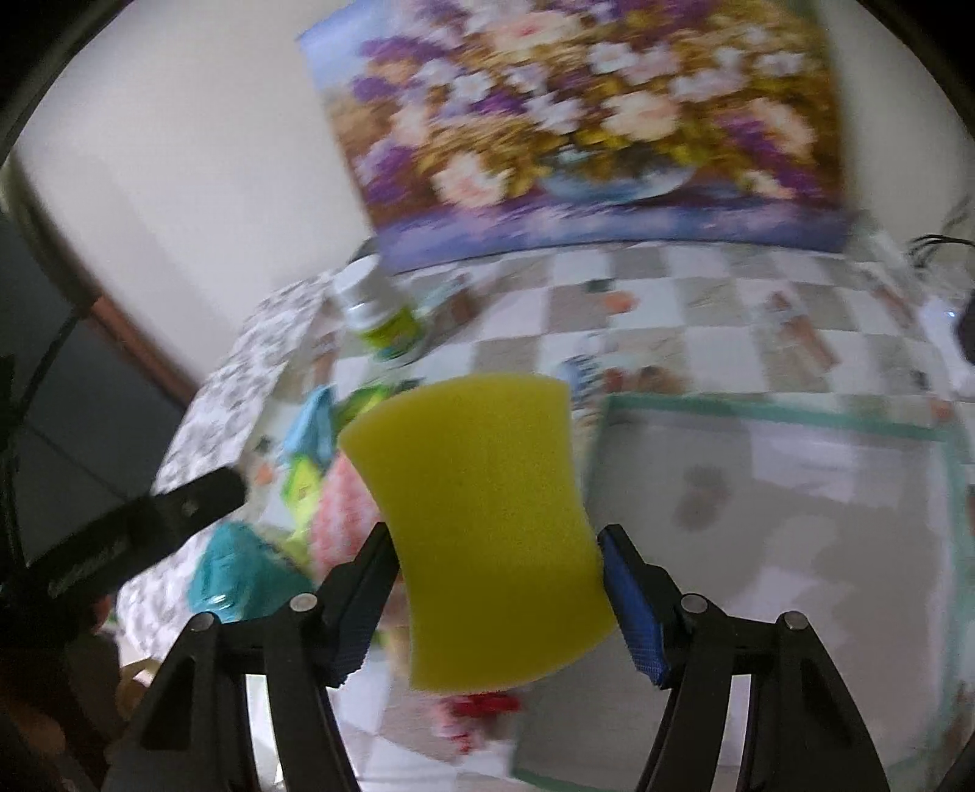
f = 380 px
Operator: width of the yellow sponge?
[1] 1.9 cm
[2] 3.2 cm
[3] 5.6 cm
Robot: 3
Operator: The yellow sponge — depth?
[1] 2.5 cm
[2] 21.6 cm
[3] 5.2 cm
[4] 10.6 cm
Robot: 4
